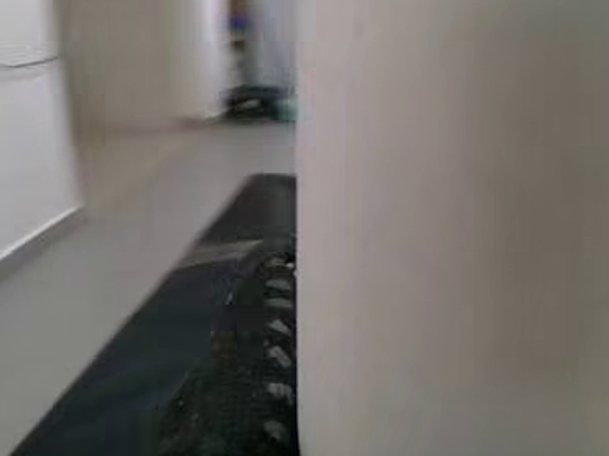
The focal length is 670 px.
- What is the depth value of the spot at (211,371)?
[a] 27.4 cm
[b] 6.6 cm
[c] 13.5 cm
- b
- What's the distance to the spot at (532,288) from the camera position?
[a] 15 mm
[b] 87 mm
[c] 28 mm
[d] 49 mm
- d
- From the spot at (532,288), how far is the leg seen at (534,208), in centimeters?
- 0.6 cm.
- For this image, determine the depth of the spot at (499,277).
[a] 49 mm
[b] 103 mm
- a
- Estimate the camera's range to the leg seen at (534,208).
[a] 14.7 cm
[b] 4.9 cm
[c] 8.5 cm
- b
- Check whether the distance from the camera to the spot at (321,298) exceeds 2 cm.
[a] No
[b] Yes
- b
